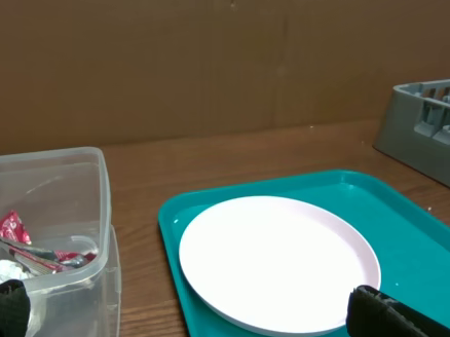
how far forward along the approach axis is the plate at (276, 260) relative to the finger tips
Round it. 20 cm
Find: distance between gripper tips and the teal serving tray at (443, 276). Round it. 34 cm
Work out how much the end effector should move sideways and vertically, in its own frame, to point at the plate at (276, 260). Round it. right by 9 cm, down by 15 cm
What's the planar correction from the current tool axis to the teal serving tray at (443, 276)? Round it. right by 25 cm, down by 15 cm
